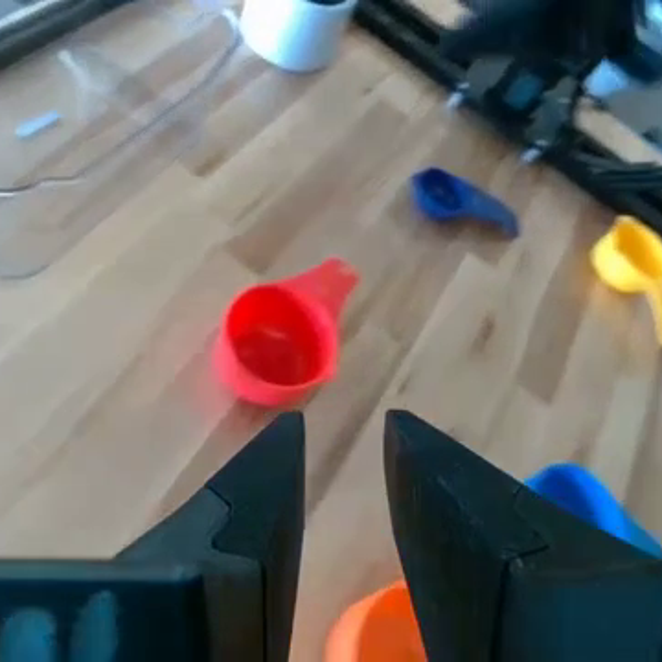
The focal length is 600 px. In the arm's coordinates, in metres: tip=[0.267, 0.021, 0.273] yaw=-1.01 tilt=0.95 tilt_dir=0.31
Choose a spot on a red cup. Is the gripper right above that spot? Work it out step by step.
Red cup: pixel (278, 341)
Where the gripper would land: (150, 617)
Offset right in the picture ≈ 0.068 m
Offset up in the picture ≈ 0.189 m
Picture right, in the arm's axes = (cos(yaw), sin(yaw)) = (cos(-1.01), sin(-1.01)) = (0.532, -0.847)
Picture up, in the arm's axes = (-sin(yaw), cos(yaw)) = (0.847, 0.532)
Move = offset right × picture right + offset up × picture up = 0.068 × (0.532, -0.847) + 0.189 × (0.847, 0.532) = (0.196, 0.043) m
Target = tip + move = (0.267, 0.021) + (0.196, 0.043) = (0.463, 0.064) m
Distance to move = √(0.196² + 0.043²) = 0.201 m
Lined up (within 0.02 m)? 0.201 ≥ 0.02, so no
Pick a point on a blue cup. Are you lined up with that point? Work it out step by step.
Blue cup: pixel (563, 484)
Where the gripper would land: (150, 617)
Offset right in the picture ≈ 0.282 m
Offset up in the picture ≈ 0.096 m
Picture right, in the arm's axes = (cos(yaw), sin(yaw)) = (cos(-1.01), sin(-1.01)) = (0.532, -0.847)
Picture up, in the arm's axes = (-sin(yaw), cos(yaw)) = (0.847, 0.532)
Move = offset right × picture right + offset up × picture up = 0.282 × (0.532, -0.847) + 0.096 × (0.847, 0.532) = (0.231, -0.188) m
Target = tip + move = (0.267, 0.021) + (0.231, -0.188) = (0.498, -0.167) m
Distance to move = √(0.231² + (-0.188)²) = 0.298 m
Lined up (within 0.02 m)? 0.298 ≥ 0.02, so no
